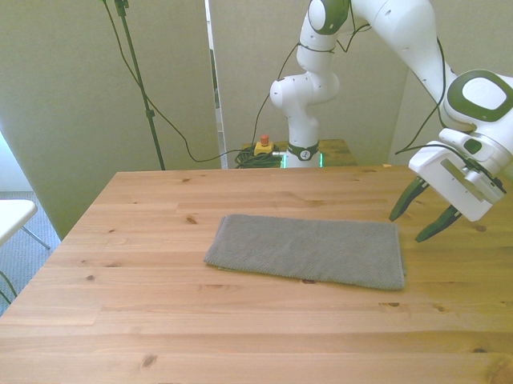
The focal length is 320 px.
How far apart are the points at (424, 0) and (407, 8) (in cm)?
3.7
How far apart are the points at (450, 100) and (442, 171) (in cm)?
13.8
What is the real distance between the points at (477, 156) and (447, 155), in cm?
4.7
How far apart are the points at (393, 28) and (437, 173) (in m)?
0.32
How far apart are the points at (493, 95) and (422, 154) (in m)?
0.15
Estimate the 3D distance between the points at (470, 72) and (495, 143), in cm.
14.3
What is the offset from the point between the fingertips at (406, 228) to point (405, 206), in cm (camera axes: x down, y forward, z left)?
-4.7, -3.3, 1.7
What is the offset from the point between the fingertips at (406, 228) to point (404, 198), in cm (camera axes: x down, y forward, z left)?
-6.2, -2.7, 1.7
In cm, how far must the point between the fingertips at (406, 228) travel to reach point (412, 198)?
7.6
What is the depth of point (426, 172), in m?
0.59
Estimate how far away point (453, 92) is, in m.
0.60
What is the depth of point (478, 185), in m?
0.61
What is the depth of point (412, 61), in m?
0.71
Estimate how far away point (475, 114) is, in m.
0.57
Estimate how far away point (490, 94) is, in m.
0.56
